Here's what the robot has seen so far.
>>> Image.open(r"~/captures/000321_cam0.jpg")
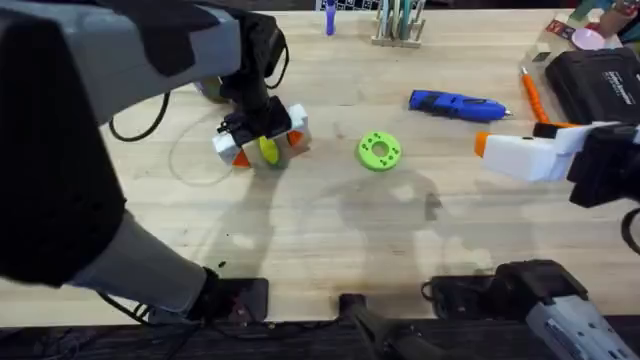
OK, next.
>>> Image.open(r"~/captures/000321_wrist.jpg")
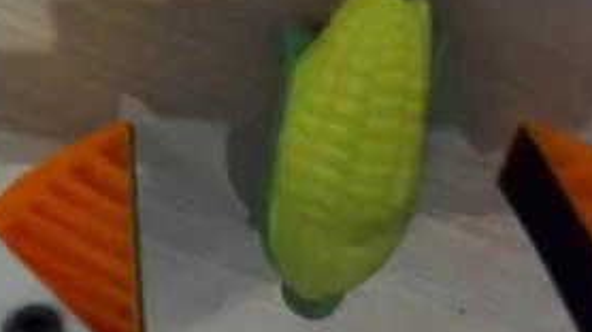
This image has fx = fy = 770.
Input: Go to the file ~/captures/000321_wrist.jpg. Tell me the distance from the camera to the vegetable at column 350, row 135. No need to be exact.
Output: 18 cm
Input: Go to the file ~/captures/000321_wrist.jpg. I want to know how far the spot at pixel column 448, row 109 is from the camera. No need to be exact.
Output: 21 cm
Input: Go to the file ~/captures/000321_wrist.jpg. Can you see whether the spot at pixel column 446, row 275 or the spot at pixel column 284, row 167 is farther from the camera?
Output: The spot at pixel column 446, row 275
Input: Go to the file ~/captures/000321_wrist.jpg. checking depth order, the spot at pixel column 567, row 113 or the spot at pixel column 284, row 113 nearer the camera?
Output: The spot at pixel column 284, row 113
